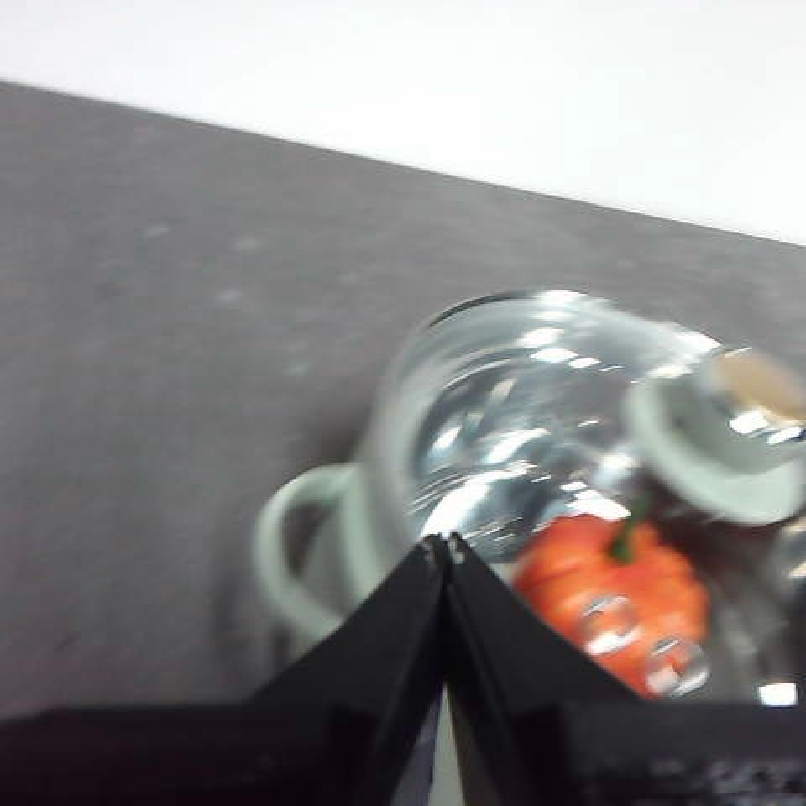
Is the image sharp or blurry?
It is blurry, with motion streaks on the shiny parts.
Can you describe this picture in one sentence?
A black gripper reaches toward a pale green pot with a shiny metallic or glassy top and an orange pumpkin-shaped object beside it, all on a dark grey surface.
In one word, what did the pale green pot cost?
Unknown
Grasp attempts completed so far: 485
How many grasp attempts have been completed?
So far, 485 grasp attempts have been completed.
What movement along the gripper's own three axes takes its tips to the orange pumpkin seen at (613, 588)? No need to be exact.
right: 3 in, down: 4 in, forward: 6 in
